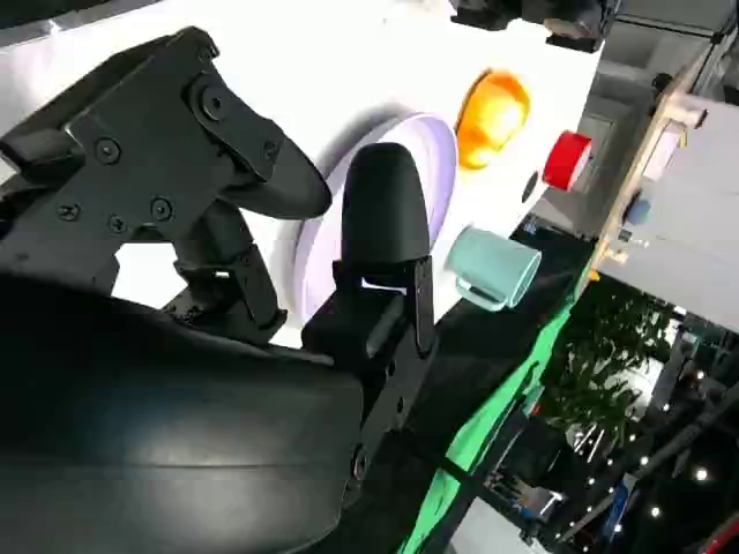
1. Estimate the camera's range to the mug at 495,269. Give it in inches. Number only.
21.5
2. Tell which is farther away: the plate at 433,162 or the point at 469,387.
point at 469,387
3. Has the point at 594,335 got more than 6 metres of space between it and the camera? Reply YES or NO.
NO
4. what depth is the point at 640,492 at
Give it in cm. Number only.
445.1
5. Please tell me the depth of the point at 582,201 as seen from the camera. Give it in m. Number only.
2.144
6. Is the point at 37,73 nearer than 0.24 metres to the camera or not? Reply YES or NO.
YES
